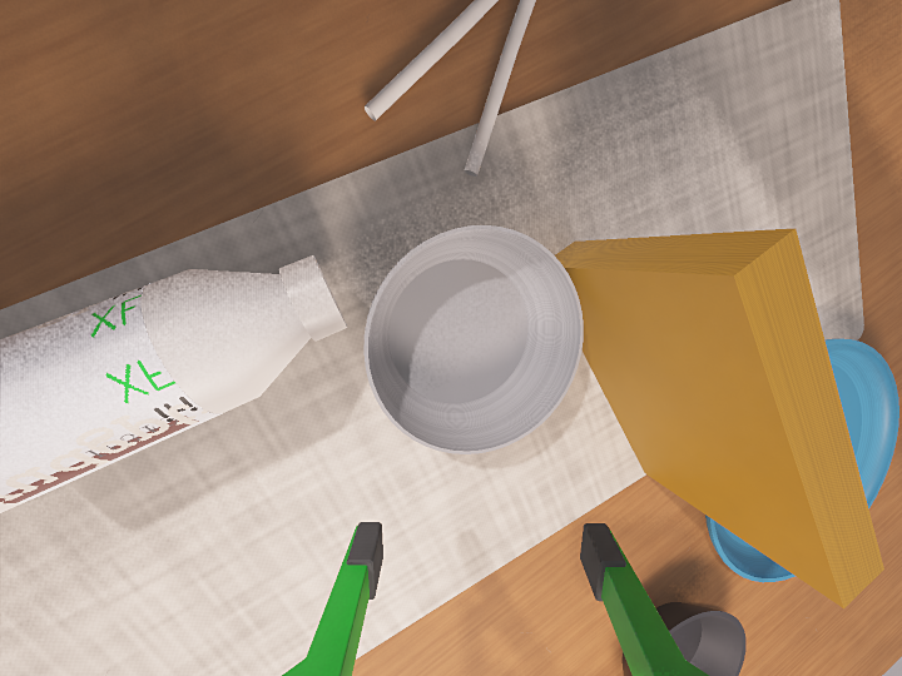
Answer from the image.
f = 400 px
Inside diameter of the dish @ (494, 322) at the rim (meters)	0.096 m
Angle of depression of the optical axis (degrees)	69 deg
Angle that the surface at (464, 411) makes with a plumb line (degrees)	38 deg
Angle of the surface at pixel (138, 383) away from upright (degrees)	87 deg
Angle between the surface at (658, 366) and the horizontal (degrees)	90 deg
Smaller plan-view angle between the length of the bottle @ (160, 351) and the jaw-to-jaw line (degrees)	22 deg
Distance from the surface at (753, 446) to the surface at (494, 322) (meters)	0.114 m
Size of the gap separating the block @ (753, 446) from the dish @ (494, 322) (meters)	0.004 m
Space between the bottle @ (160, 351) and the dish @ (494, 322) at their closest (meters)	0.007 m
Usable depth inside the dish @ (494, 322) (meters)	0.028 m
